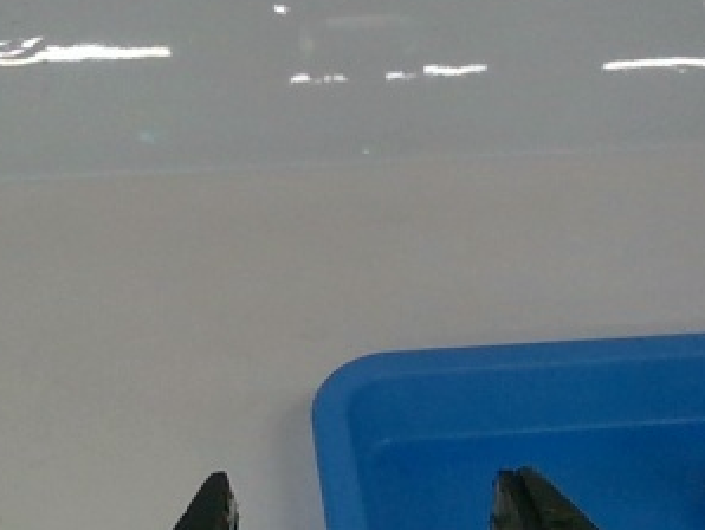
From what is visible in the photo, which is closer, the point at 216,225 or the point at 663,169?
the point at 216,225

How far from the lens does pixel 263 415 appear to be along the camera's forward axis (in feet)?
1.318

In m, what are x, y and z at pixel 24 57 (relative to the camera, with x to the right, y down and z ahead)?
(-0.188, -0.118, 0.542)

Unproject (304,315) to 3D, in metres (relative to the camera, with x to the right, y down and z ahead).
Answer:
(-0.024, 0.025, 0.457)

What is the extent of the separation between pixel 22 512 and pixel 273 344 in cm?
13.5

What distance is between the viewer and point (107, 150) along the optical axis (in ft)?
1.855

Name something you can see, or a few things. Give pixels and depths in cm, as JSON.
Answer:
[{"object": "shallow blue tray", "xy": [457, 401], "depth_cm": 38.7}]

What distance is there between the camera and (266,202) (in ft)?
1.778

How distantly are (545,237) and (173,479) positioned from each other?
248mm

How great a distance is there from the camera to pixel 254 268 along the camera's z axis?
0.488 meters

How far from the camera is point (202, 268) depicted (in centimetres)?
48.7

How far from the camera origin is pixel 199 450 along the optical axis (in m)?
0.384

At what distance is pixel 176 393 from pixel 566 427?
165 millimetres

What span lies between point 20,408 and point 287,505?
0.416ft

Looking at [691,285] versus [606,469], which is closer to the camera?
[606,469]

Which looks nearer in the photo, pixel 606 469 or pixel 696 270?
pixel 606 469

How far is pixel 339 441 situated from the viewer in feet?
1.147

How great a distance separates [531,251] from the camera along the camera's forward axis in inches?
20.02
